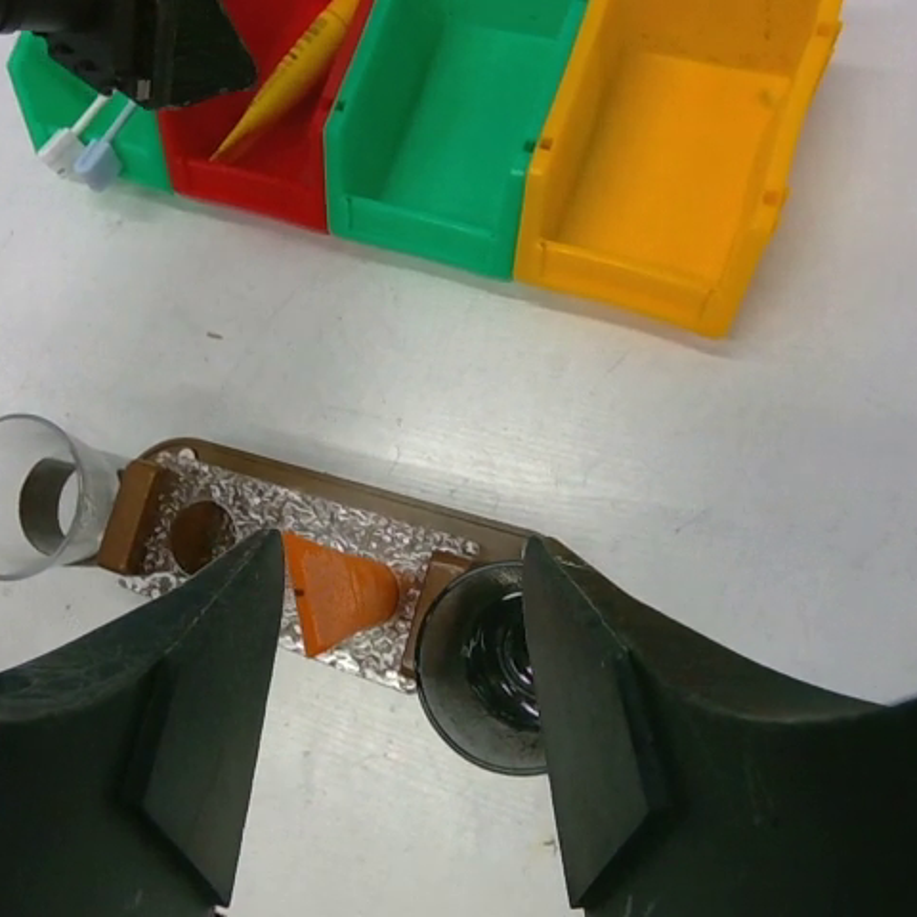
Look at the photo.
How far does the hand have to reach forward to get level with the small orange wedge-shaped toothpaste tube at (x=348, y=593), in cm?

The fingertips would come level with the small orange wedge-shaped toothpaste tube at (x=348, y=593) after a forward move of 7.0 centimeters.

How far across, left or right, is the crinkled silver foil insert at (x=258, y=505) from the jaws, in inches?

Laterally, the crinkled silver foil insert at (x=258, y=505) lies away from the gripper tips by 3.0 inches left.

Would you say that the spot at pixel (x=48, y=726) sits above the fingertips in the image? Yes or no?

No.

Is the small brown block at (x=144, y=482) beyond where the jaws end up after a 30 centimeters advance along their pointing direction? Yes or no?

no

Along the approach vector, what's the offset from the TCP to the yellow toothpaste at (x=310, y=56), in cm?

The forward offset of the yellow toothpaste at (x=310, y=56) from the gripper's fingertips along the gripper's axis is 43.1 centimeters.

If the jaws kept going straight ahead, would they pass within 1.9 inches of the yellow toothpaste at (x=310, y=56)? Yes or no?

no

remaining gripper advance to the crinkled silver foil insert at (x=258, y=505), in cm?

The axial distance from the jaws to the crinkled silver foil insert at (x=258, y=505) is 14.5 centimeters.

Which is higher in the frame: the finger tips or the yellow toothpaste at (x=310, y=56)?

In the frame, the yellow toothpaste at (x=310, y=56) appears higher than the finger tips.

